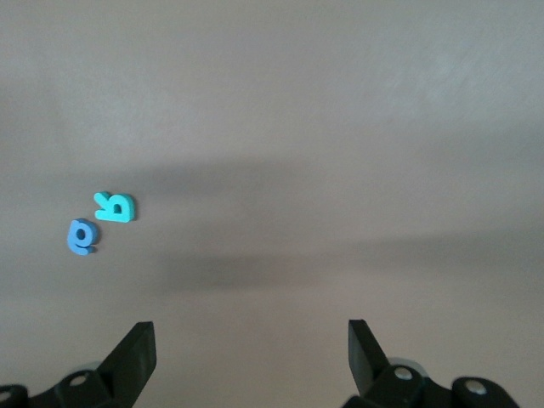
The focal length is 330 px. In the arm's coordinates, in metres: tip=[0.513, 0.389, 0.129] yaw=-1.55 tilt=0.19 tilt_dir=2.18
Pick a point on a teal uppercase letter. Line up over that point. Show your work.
Teal uppercase letter: at (117, 207)
Where the gripper would land: (283, 240)
Error right in the image: about -0.151 m
Error up in the image: about 0.027 m
Image right, in the arm's axes = (cos(yaw), sin(yaw)) = (cos(-1.55), sin(-1.55)) = (0.021, -1.000)
Image up, in the arm's axes = (-sin(yaw), cos(yaw)) = (1.000, 0.021)
Move = error right * image right + error up * image up = -0.151 * (0.021, -1.000) + 0.027 * (1.000, 0.021) = (0.024, 0.152) m
Target = tip + move = (0.513, 0.389) + (0.024, 0.152) = (0.537, 0.541) m
Length of the move = sqrt(0.024^2 + 0.152^2) = 0.154 m
Lined up before moving (within 0.02 m)? 0.154 >= 0.02, so no
